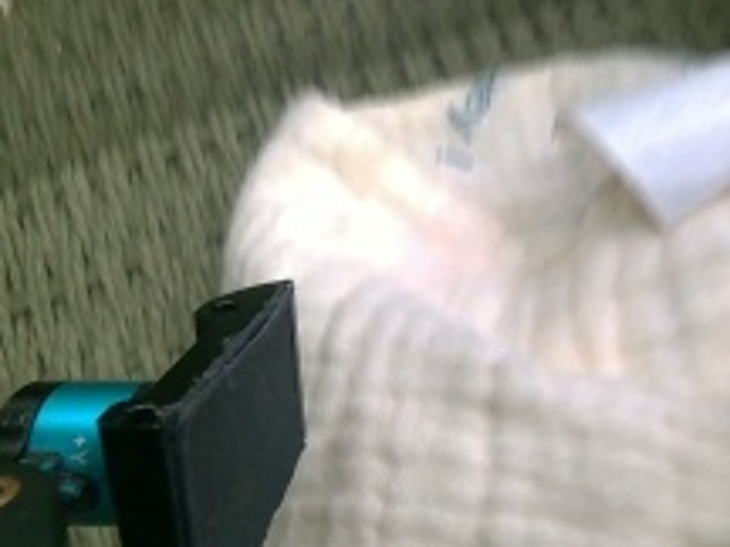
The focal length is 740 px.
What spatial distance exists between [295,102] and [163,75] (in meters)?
0.04

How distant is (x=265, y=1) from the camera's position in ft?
0.72

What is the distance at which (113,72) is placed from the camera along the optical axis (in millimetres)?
219

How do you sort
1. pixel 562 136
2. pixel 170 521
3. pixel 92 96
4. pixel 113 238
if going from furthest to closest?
pixel 92 96 → pixel 113 238 → pixel 562 136 → pixel 170 521

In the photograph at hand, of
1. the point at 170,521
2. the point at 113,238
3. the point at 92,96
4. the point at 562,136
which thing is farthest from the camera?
the point at 92,96

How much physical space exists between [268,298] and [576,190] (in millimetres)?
99

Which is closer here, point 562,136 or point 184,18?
point 562,136

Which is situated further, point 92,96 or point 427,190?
point 92,96

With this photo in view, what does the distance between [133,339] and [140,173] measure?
1.81 inches

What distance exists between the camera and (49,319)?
0.625ft

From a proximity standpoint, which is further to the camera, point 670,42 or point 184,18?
point 184,18

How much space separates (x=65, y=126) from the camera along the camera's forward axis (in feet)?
0.70

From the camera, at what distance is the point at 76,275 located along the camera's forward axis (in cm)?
19.4

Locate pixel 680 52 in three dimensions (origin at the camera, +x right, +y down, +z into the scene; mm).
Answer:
(84, -59, 187)

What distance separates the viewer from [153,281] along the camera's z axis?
189 millimetres

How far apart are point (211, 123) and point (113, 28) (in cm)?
4.9

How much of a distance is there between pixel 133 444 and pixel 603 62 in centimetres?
16.1

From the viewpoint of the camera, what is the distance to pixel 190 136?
0.672 feet

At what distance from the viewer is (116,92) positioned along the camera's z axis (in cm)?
21.6

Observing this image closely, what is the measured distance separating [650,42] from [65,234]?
0.16 m

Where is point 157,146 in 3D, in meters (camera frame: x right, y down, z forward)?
(-0.054, -0.033, 0.206)

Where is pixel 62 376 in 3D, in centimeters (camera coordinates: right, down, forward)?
(-7.0, 2.4, 18.3)

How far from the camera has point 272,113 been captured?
202 millimetres
